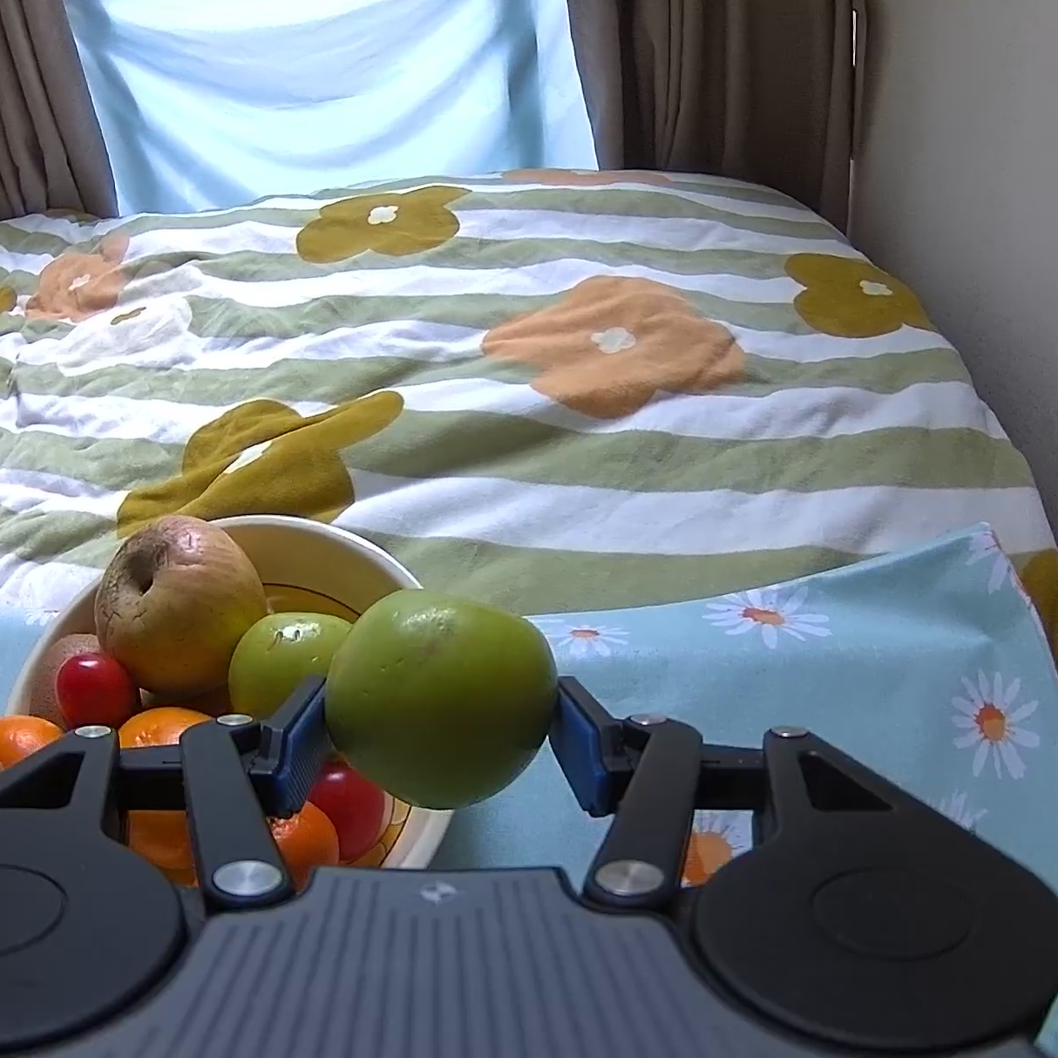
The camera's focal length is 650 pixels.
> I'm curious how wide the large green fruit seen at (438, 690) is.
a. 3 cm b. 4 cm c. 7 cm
b. 4 cm
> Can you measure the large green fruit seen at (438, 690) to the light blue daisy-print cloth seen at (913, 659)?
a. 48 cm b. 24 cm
b. 24 cm
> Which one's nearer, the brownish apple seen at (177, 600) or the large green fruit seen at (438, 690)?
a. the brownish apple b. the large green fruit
b. the large green fruit
